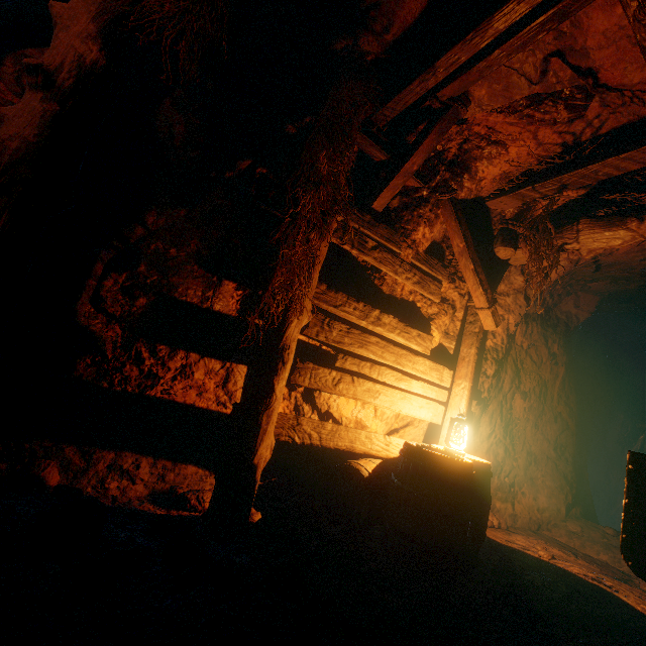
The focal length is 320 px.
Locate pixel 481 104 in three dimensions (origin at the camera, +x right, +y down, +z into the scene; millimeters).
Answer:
(1531, -2105, 3111)

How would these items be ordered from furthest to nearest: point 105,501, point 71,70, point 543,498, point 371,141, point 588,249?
point 543,498 → point 588,249 → point 371,141 → point 105,501 → point 71,70

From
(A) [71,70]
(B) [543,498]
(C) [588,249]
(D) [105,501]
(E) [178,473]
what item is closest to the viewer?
(A) [71,70]

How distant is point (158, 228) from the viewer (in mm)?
2832

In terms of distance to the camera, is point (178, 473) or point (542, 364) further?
point (542, 364)

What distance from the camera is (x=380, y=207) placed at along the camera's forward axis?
3.70 m

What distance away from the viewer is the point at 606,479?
8203 mm

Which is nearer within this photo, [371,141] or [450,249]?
[371,141]

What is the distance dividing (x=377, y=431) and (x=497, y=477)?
289cm

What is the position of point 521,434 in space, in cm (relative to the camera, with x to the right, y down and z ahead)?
(366, 206, 595)

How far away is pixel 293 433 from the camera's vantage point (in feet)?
10.0

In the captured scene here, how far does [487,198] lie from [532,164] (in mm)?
585

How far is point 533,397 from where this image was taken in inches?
235

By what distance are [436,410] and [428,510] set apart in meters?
1.72

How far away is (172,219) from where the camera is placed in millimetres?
2881

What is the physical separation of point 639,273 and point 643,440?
652 cm

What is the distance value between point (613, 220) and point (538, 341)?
10.3ft

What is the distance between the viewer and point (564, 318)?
6289 millimetres

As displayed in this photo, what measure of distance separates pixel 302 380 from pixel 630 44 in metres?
3.77

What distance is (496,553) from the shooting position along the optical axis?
12.8ft

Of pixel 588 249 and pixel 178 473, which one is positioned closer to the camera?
pixel 178 473

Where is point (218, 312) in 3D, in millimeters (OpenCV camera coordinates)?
(-1012, -103, 3129)

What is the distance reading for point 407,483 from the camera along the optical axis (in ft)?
9.04
